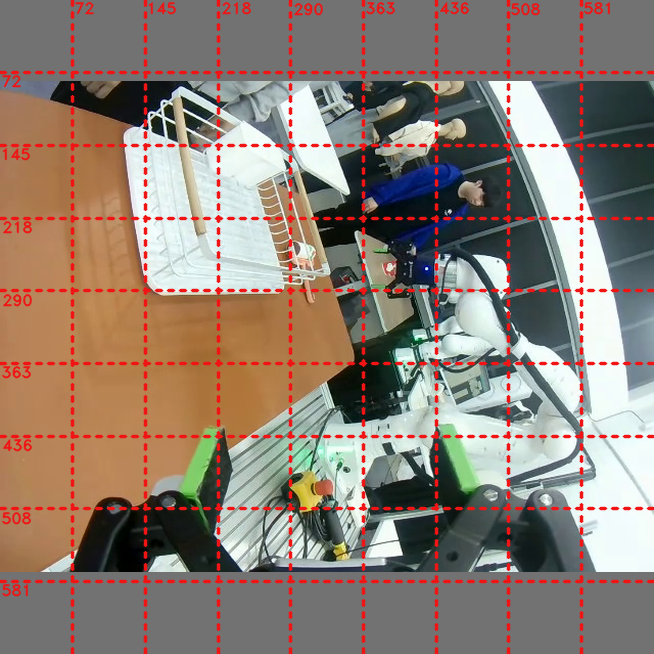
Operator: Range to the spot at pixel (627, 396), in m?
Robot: It's roughly 3.14 m from the lens.
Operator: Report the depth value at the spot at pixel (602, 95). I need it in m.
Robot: Looks like 2.66 m.
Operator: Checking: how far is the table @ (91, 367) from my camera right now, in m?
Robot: Depth: 0.37 m.
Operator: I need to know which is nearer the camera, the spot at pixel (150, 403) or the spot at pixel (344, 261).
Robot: The spot at pixel (150, 403), by the look of it.
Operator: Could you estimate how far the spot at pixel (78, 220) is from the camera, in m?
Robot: About 0.39 m.
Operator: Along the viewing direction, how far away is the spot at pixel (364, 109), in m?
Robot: Maybe 2.60 m.
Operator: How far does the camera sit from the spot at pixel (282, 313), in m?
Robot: The spot at pixel (282, 313) sits about 0.85 m away.
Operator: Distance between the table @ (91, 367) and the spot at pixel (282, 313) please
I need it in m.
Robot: Somewhere around 0.51 m.
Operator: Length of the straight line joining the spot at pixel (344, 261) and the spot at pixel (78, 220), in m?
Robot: approx 2.24 m
